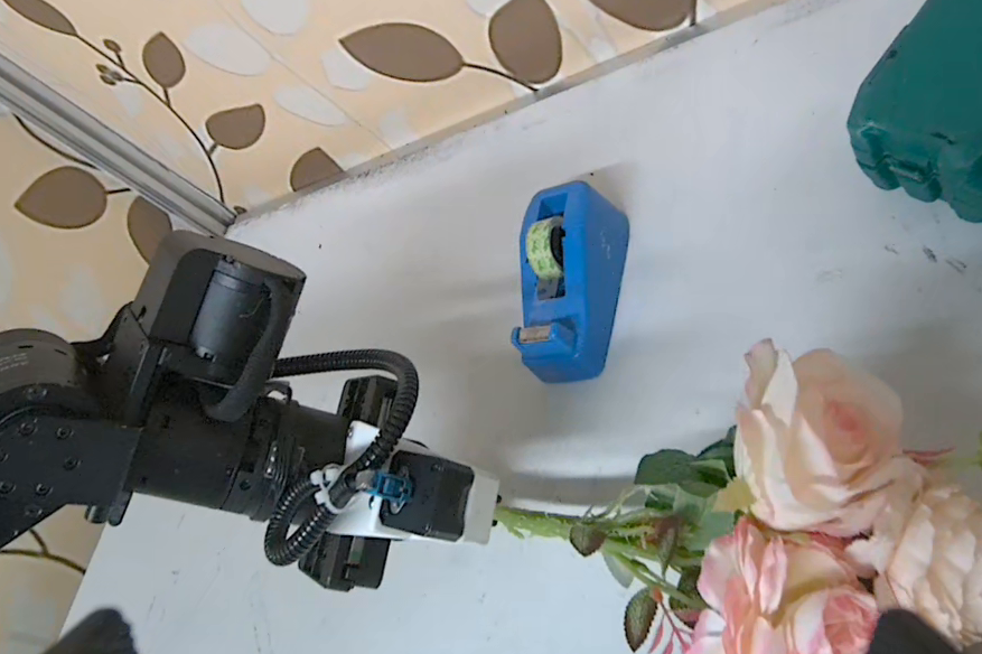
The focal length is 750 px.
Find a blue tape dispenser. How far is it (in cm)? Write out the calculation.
Position in the image: (577, 229)
Endpoints: (520, 277), (621, 287)
Apparent size = sqrt((621 - 520)**2 + (287 - 277)**2) = 101 px
True size ~ 6.5 cm
Distance from the camera = focal length * true size / apparent size = 750 * 6.5 / 101 = 48.3 cm
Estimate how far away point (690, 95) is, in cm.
54.7
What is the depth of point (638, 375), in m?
0.455
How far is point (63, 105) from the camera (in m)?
0.888
